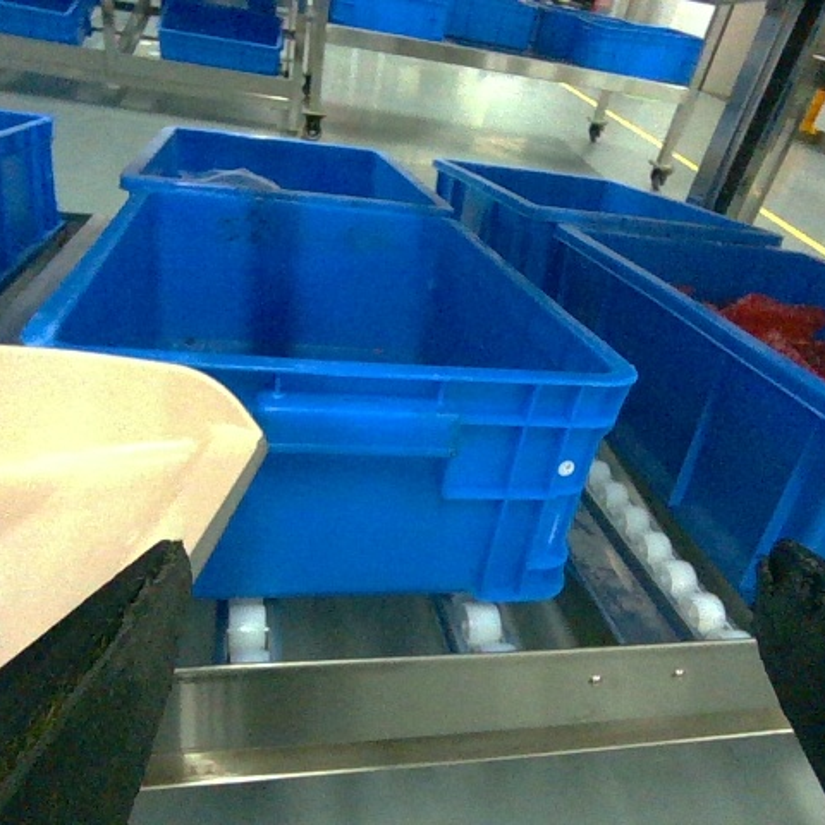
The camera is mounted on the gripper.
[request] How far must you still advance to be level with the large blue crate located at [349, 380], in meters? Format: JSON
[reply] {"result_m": 0.225}
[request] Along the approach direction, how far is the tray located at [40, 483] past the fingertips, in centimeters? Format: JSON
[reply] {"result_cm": 14.7}
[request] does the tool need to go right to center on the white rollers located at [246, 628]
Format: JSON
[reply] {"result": false}
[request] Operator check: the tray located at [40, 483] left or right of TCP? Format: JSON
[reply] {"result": "left"}
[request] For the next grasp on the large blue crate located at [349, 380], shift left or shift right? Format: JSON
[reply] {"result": "left"}
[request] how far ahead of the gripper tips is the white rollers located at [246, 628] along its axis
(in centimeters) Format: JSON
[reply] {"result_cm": 21.0}
